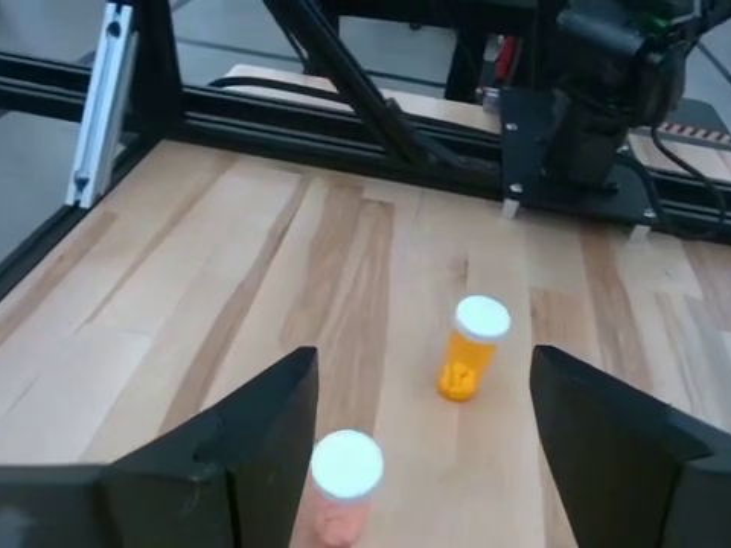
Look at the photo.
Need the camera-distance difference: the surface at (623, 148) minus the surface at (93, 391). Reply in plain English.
Roughly 8.0 inches farther from the camera.

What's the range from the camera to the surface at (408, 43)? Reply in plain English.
120.8 inches, roughly.

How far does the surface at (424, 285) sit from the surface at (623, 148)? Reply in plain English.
It comes to 10.4 inches.

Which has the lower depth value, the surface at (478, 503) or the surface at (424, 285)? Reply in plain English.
The surface at (478, 503), it seems.

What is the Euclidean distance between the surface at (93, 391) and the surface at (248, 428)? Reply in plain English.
Looks like 8.9 inches.

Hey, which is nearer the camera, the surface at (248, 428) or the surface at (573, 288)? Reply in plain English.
I'd say the surface at (248, 428).

